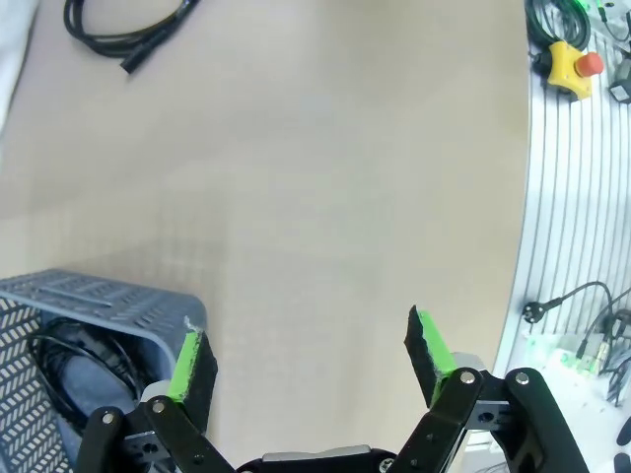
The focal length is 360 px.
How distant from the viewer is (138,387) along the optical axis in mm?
280

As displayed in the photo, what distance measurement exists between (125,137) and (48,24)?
0.208 metres

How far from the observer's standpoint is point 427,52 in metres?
0.314

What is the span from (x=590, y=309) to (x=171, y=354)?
2.200 ft

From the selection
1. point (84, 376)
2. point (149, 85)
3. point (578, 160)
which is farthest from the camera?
point (578, 160)

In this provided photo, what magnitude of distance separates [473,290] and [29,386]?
0.498 m

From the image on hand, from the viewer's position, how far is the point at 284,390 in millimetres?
344

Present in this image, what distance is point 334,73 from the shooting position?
1.022 feet

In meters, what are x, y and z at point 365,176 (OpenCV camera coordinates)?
(0.044, -0.060, 0.325)

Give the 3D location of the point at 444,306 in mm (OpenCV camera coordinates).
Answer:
(128, 66, 344)

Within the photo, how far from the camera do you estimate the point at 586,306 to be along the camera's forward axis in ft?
1.682

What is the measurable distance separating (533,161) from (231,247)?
46.5 centimetres

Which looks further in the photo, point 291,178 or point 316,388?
point 316,388

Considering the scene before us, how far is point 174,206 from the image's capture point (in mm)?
316

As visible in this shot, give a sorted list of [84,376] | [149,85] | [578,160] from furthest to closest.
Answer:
[578,160] > [84,376] > [149,85]

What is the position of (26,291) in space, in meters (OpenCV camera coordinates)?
(-0.229, 0.039, 0.212)

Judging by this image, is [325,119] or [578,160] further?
[578,160]

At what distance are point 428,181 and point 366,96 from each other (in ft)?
0.330

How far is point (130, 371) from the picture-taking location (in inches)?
10.94

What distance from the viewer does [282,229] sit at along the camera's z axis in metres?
0.325

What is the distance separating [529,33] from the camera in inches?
17.63

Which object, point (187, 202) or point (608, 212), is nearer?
point (187, 202)

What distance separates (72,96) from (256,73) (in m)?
0.204
